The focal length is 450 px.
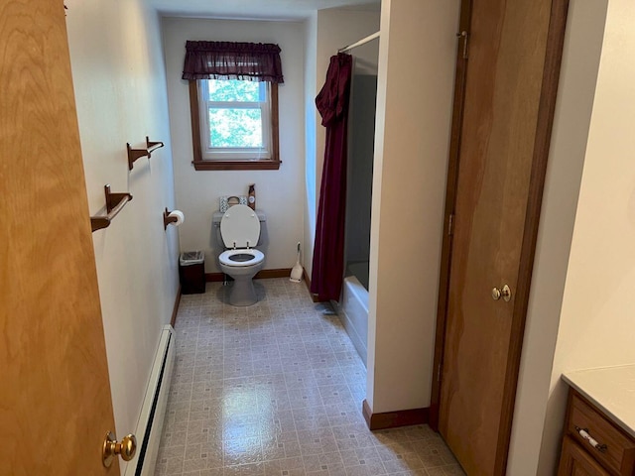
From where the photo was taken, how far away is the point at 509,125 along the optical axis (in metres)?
1.52

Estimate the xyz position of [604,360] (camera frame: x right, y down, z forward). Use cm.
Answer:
(88, 37, 136)

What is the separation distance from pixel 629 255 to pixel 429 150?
898 millimetres

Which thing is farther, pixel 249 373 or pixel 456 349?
pixel 249 373

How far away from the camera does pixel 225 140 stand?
409 centimetres

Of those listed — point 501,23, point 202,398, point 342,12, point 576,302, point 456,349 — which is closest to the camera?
point 576,302

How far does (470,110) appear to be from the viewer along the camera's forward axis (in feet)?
5.84

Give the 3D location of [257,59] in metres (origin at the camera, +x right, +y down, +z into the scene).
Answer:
(-0.52, -1.55, 3.86)

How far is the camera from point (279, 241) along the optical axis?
4.36 metres

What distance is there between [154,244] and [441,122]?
5.83 ft

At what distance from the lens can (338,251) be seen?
3.42m

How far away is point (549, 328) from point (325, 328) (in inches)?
85.6

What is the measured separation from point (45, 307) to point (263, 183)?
3600 millimetres

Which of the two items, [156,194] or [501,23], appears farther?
[156,194]

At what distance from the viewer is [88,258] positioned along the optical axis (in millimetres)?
854

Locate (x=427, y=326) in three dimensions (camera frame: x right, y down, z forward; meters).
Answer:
(0.54, 0.43, 2.18)

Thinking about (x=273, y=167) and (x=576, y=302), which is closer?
(x=576, y=302)

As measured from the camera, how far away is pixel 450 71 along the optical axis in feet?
6.23

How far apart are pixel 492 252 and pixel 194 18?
3.24m

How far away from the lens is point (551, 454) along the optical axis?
4.67 ft

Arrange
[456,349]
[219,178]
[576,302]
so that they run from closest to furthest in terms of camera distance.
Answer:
[576,302] < [456,349] < [219,178]

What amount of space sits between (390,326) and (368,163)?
180 centimetres

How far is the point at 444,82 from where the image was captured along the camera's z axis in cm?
190
